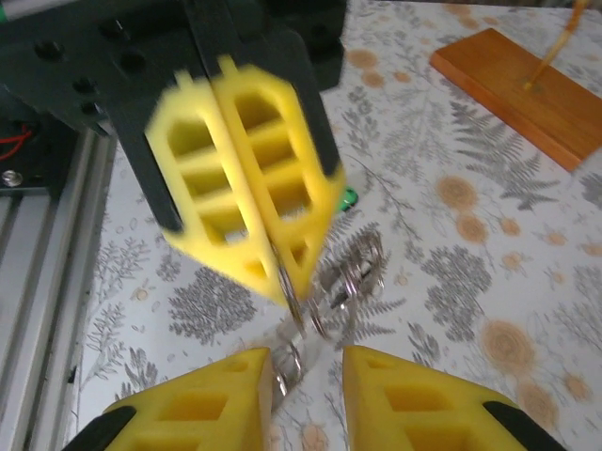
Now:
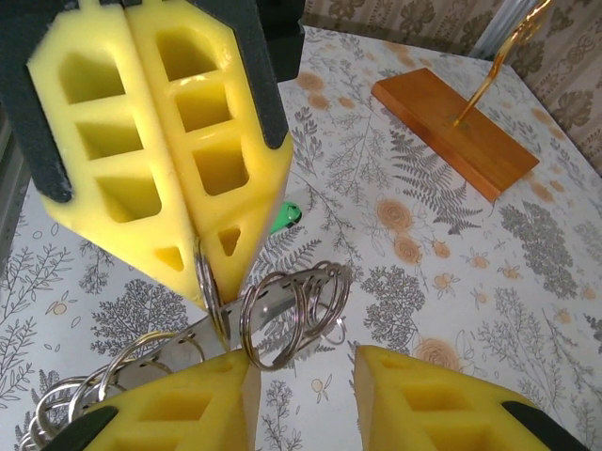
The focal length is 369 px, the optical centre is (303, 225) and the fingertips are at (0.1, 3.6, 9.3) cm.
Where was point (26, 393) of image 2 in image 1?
[121, 367]
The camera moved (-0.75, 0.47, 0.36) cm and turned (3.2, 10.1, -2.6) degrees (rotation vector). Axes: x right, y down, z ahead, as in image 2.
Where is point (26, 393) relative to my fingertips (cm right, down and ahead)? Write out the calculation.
Match in image 1: (121, 367)
Lens distortion: small
Without the rotation = (121, 367) rotated by (-3.2, -10.1, 2.6) degrees = (17, 398)
Shift in x = 17 - 26 = -9 px, too small to triangulate
Depth ≈ 21.0 cm
Right of the camera ≈ -16.0 cm
Down from the camera ≈ 9.7 cm
Offset = (right, down, depth) - fingertips = (-16.0, 9.7, 21.0) - (0.1, 3.6, 9.3) = (-16.1, 6.1, 11.7) cm
Between the fingers? no
